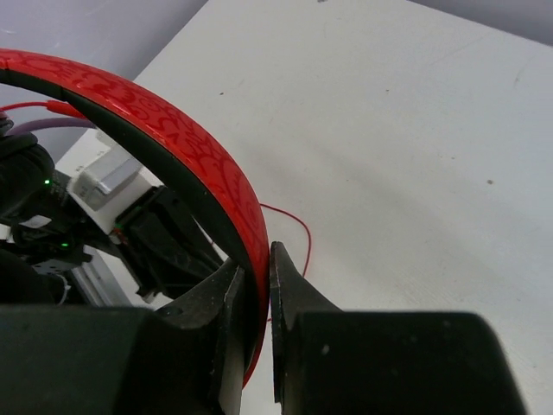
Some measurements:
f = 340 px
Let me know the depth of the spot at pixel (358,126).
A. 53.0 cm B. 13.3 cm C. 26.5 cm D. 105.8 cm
A. 53.0 cm
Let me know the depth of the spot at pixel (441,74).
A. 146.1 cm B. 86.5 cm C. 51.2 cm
C. 51.2 cm
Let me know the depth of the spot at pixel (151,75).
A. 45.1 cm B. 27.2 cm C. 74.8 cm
C. 74.8 cm
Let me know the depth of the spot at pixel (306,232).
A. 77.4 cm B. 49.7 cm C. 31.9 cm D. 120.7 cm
B. 49.7 cm
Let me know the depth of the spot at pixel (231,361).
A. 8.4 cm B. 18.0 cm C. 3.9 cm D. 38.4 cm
A. 8.4 cm
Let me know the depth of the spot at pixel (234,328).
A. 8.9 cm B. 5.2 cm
A. 8.9 cm
